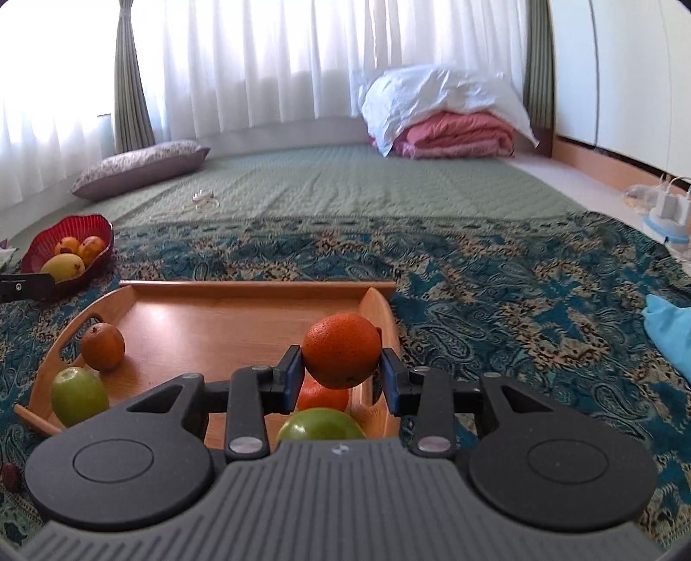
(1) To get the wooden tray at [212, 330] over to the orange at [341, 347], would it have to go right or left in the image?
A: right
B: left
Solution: A: right
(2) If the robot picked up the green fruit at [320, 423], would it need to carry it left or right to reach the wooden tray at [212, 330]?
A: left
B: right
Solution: A: left
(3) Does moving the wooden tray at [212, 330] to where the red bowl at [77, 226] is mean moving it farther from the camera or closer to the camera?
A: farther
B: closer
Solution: A: farther
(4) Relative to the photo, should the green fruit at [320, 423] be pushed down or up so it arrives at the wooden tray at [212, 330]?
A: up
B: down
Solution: A: up
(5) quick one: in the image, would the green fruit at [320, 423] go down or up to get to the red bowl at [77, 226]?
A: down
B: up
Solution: B: up
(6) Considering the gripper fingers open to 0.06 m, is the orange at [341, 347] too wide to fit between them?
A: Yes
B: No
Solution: B: No
